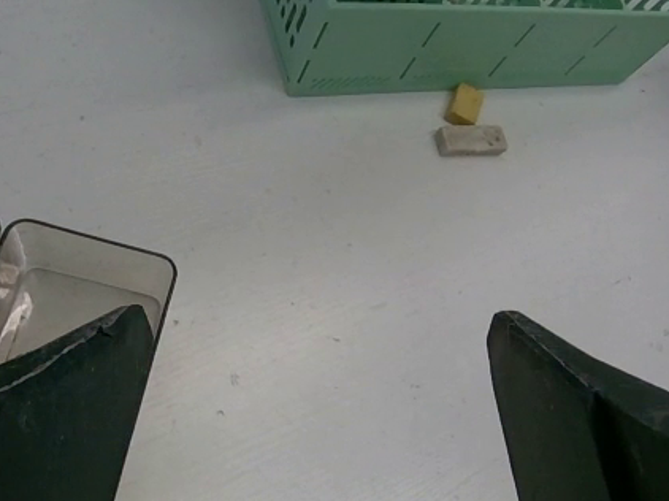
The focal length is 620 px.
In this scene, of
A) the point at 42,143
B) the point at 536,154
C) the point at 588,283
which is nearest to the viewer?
the point at 42,143

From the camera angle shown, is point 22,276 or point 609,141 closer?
point 22,276

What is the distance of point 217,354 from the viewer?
348 millimetres

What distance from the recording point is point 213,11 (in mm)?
436

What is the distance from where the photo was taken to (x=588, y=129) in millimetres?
524

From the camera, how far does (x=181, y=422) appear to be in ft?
1.077

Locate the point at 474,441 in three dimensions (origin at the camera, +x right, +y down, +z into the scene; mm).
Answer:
(86, 117, 380)

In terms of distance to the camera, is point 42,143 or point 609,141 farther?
point 609,141

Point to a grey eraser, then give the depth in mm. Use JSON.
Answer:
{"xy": [471, 141], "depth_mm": 459}

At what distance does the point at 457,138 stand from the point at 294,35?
0.455 feet

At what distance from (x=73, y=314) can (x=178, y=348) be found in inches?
2.26

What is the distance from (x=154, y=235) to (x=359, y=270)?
0.418ft

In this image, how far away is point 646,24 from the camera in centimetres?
47.3

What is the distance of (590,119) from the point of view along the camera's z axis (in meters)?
0.529

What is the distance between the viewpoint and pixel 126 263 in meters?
0.308

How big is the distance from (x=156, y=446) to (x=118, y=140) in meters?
0.181

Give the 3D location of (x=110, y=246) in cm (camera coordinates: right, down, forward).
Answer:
(-10.5, -0.2, 29.3)

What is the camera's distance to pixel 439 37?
0.415 metres

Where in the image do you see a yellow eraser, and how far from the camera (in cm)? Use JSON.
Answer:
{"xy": [465, 103], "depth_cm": 46.8}
